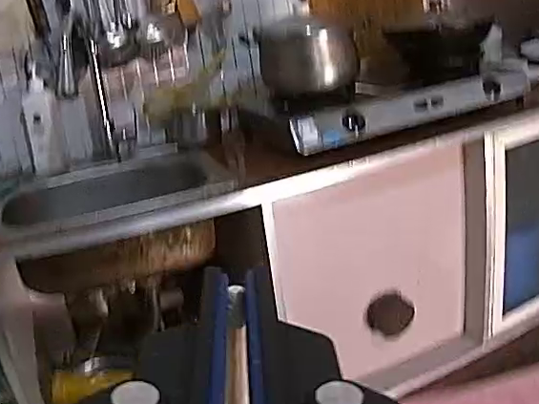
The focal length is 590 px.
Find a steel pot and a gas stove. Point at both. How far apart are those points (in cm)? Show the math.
Steel pot: at (306, 55), depth ~ 134.3 cm
Gas stove: at (375, 111), depth ~ 129.4 cm
Gap in the image plane ~ 19.7 cm
Depth gap = 134.3 - 129.4 = 4.9 cm
Straight-line distance = sqrt(gap in the image plane**2 + depth gap**2) = sqrt(19.7**2 + 4.9**2) = 20.3 cm
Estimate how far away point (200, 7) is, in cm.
159.5
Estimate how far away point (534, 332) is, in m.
1.567
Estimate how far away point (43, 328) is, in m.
1.605
